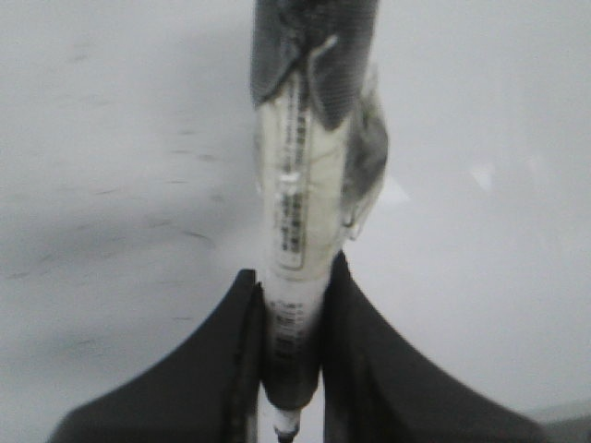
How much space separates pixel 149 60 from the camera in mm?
140

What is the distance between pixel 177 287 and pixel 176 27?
113 millimetres

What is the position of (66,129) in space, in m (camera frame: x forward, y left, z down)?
(0.150, 0.075, -0.023)

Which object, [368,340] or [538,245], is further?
[538,245]

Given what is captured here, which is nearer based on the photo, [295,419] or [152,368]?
[152,368]

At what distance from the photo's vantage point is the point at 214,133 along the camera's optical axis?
0.16 metres

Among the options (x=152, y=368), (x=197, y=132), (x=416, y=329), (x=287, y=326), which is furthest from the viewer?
(x=416, y=329)

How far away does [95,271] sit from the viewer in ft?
0.62

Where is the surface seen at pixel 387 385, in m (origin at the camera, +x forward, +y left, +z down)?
(0.070, -0.014, 0.028)

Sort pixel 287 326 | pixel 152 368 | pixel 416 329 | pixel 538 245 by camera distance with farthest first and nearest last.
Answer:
pixel 416 329
pixel 538 245
pixel 287 326
pixel 152 368

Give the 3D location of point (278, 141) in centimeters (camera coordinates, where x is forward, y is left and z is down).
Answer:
(8.1, 0.3, -1.1)

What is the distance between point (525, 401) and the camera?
304 millimetres

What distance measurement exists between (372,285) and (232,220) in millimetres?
77

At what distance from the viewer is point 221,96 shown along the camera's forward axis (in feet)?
0.49

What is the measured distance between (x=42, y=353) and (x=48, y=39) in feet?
0.50

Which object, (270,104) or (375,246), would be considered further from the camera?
(375,246)

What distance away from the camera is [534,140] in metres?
0.17

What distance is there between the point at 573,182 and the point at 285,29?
16.5 centimetres

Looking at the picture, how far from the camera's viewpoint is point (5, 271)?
18.3 cm

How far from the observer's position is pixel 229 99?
150 mm

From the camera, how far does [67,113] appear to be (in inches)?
5.76

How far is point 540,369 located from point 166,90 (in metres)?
0.27

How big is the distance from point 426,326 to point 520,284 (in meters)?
0.05
